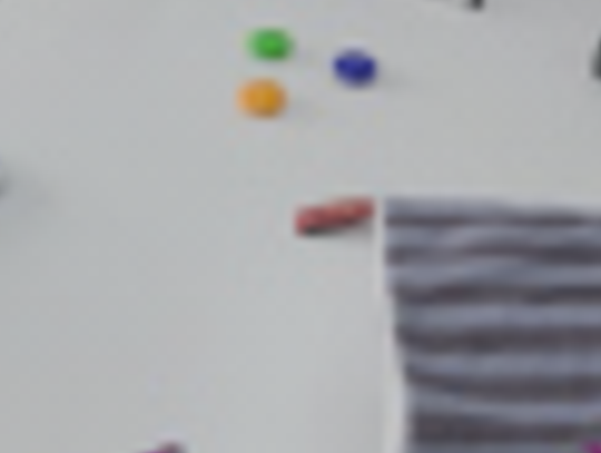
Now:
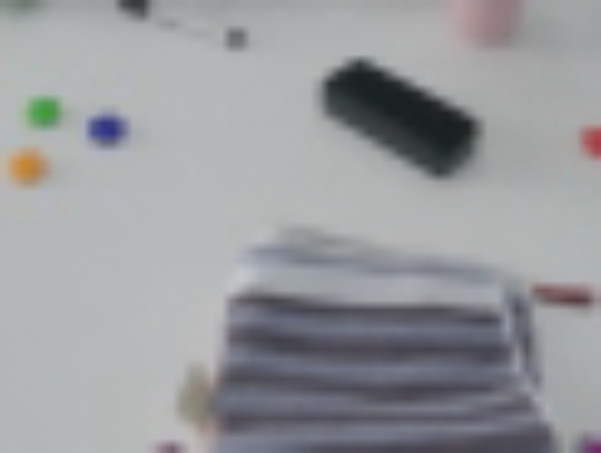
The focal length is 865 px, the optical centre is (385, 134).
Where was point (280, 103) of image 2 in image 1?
[545, 62]
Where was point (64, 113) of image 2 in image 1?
[296, 48]
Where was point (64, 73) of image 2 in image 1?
[284, 12]
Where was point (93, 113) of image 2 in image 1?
[335, 50]
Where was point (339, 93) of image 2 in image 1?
out of view
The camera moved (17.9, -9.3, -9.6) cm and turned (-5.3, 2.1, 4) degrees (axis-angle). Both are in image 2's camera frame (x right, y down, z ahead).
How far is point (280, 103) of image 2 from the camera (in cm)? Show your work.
Same point in image 1: (545, 62)
Lens distortion: small
With the camera's turn undone = (545, 62) rotated by (5.3, -2.1, -4) degrees = (506, -29)
Shift in x = 506 - 280 = 226 px
Pixels from centre = 506 - 385 = 121 px
Depth = (focal length · move right - pixels from centre · move ahead) / shift = (865 · 17.9 - 121 · (-9.6)) / 226 = (15483.5 - (-1161.6)) / 226 = 16645.1 / 226 = 73.7 cm
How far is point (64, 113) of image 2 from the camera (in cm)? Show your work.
Same point in image 1: (296, 48)
Lens distortion: too large to triangulate
Depth by eye ≈ 70.6 cm
